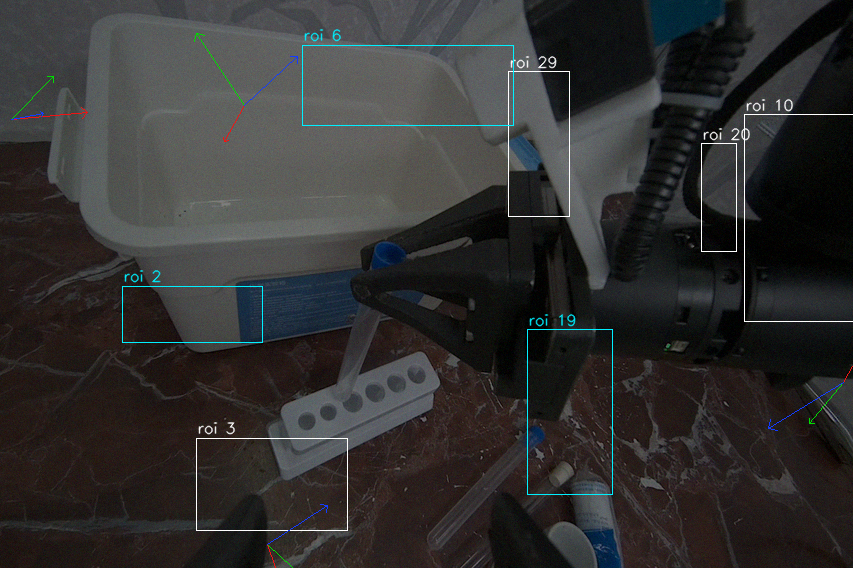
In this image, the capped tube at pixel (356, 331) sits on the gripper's left.
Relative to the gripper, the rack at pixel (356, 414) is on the left.
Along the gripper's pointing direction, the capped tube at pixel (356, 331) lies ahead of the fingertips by 141 millimetres.
